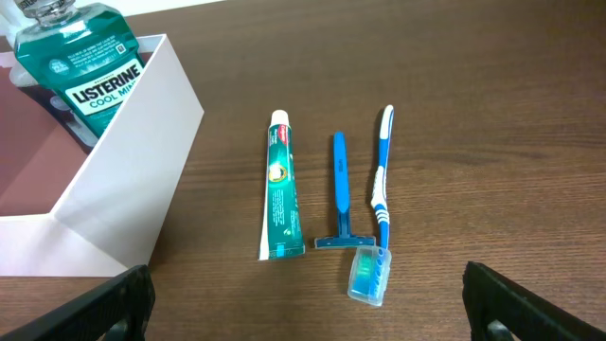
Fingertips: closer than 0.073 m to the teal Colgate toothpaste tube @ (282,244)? no
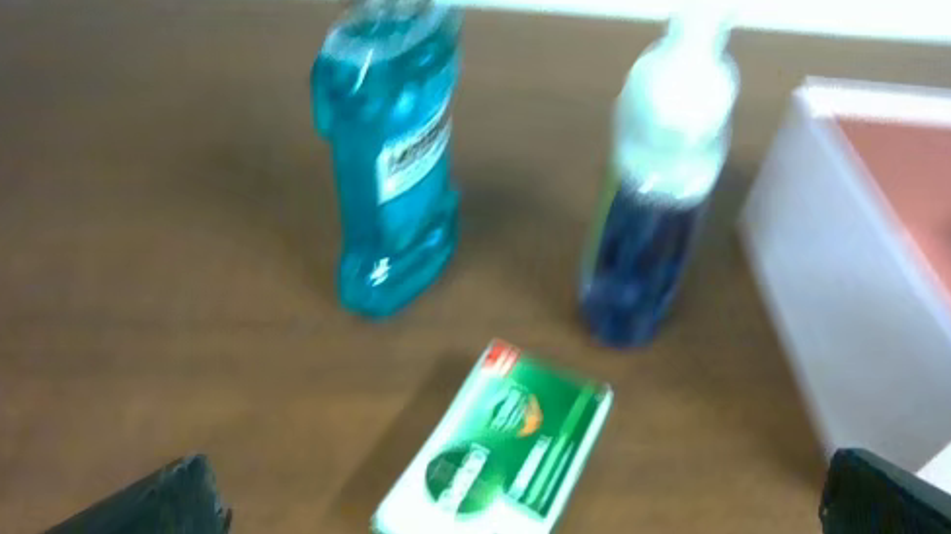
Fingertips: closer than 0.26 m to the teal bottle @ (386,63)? yes
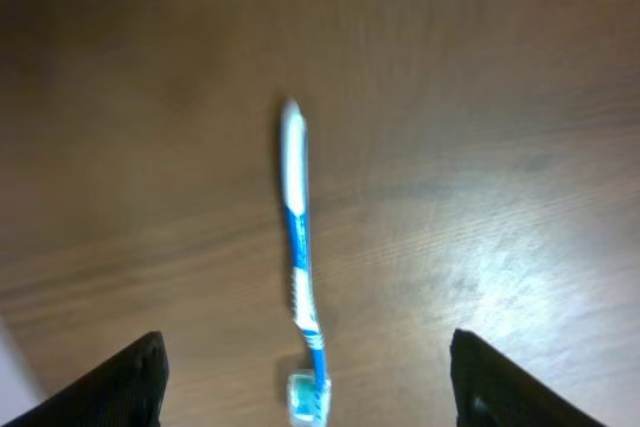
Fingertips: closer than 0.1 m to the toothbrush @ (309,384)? no
